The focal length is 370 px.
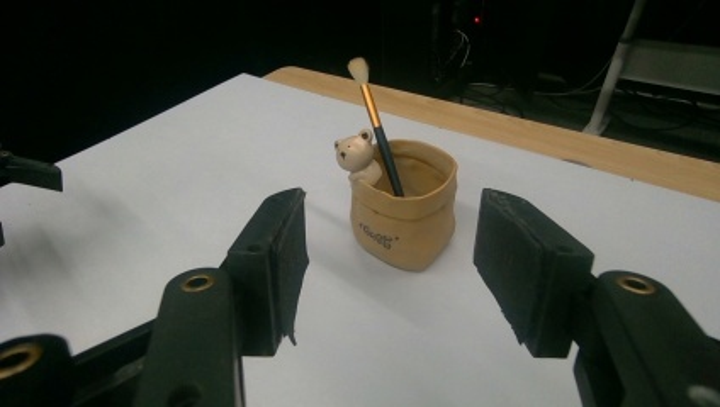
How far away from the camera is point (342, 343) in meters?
0.254

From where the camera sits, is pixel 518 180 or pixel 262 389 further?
pixel 518 180

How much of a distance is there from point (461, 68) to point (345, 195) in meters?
1.705

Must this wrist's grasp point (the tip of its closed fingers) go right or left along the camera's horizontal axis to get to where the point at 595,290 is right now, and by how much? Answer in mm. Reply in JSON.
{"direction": "right", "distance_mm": 35}

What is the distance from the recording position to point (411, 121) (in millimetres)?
468

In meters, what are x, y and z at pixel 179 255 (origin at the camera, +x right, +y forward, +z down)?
(-0.166, 0.338, 0.048)

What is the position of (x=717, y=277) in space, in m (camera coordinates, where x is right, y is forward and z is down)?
(0.250, 0.256, 0.052)

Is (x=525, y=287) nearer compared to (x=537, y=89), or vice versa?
(x=525, y=287)

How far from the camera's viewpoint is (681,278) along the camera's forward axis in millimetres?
258

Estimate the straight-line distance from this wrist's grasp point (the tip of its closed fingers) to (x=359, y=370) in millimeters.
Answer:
162

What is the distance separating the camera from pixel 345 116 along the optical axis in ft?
1.639

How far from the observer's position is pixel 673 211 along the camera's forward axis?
0.305 metres

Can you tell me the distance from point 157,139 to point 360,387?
1.478 feet

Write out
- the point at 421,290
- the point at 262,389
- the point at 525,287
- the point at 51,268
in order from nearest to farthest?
the point at 525,287 < the point at 262,389 < the point at 421,290 < the point at 51,268

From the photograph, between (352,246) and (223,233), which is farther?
(223,233)

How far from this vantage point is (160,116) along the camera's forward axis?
571 mm

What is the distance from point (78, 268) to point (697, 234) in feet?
1.731

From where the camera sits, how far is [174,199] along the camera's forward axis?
405 millimetres

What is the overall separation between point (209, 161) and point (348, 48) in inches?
46.62

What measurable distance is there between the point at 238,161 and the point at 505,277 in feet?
1.330

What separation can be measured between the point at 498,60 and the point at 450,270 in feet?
5.922

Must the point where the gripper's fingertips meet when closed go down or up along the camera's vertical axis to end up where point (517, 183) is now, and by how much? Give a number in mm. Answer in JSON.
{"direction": "up", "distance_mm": 25}

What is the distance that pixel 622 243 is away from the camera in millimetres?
287

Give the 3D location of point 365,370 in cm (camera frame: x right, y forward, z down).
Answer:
(0.4, 23.7, 10.8)

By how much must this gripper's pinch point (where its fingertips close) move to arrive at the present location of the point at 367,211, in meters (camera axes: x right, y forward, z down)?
(-0.003, 0.157, -0.001)

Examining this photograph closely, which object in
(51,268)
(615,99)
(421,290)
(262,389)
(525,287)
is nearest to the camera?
(525,287)

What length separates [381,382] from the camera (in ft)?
0.757
